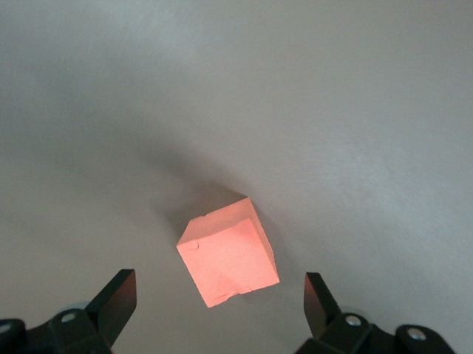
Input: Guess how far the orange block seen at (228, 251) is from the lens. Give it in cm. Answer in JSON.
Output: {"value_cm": 21.4}
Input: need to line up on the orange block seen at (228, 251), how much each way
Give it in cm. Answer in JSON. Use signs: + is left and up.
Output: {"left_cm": -0.2, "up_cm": 0.5}
